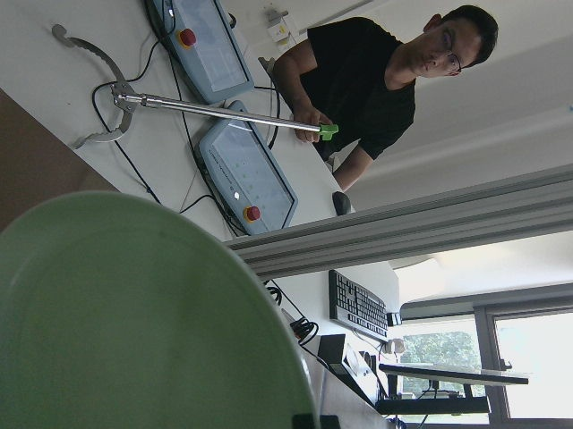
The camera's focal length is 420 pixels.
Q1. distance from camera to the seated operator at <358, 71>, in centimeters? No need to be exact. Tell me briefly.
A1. 143 centimetres.

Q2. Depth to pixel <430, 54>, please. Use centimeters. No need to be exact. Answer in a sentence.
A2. That's 130 centimetres.

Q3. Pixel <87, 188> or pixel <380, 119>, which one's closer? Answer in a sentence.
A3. It's pixel <87, 188>.

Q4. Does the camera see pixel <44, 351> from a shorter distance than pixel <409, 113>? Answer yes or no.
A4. yes

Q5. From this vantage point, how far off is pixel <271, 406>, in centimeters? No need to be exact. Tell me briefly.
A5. Looks like 19 centimetres.

